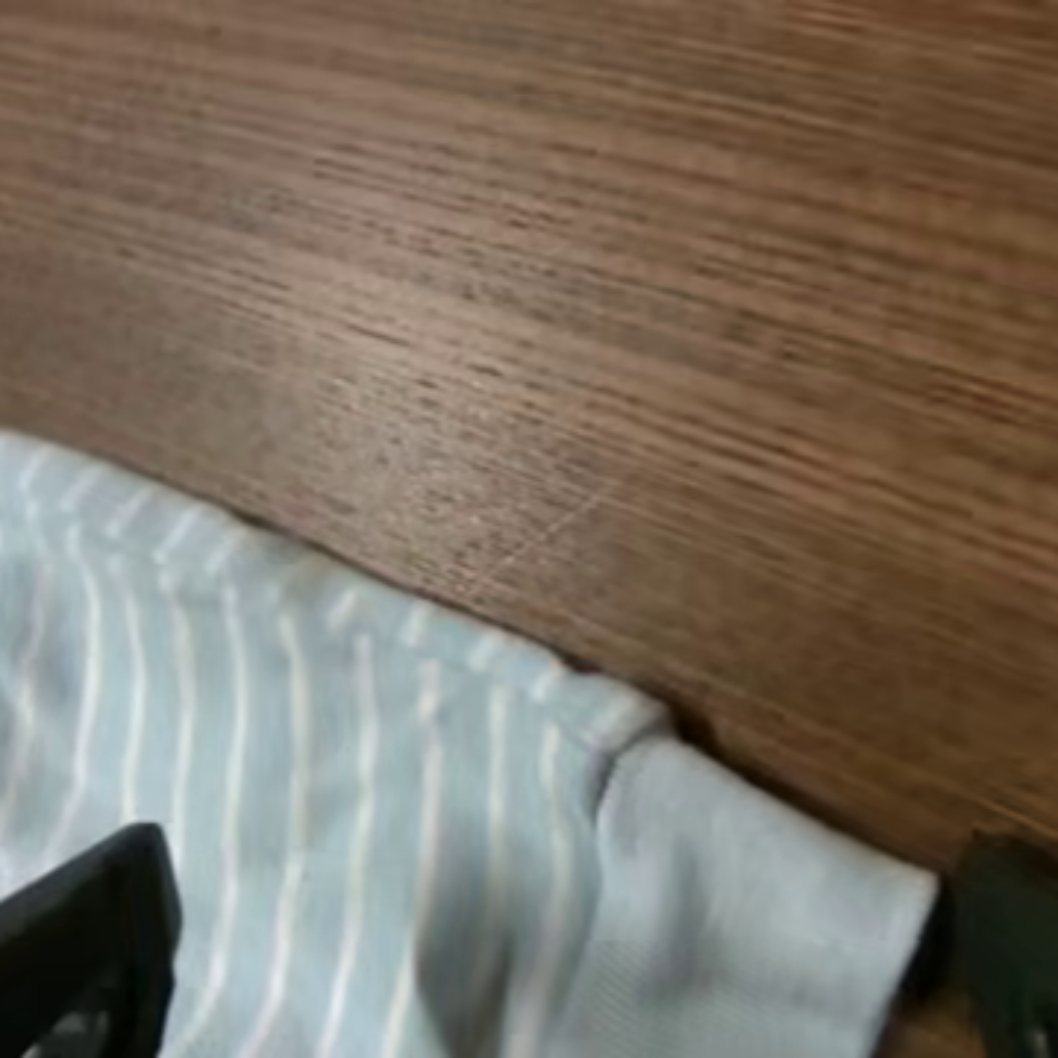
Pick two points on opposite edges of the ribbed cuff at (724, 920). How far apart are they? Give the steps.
Actual size ≈ 3.4 cm
Edge pixels: (600, 893), (907, 960)
Size in the image = √((907 − 600)² + (960 − 893)²) = 314 px
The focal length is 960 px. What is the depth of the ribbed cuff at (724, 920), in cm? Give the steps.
Distance = focal length × actual size / size in the image = 960 × 3.4 / 314 = 10.4 cm
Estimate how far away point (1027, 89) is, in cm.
10.2
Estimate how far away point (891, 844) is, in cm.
10.1
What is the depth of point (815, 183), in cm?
10.9
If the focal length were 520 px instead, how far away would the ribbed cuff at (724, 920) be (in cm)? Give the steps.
Distance = focal length × actual size / size in the image = 520 × 3.4 / 314 = 5.6 cm
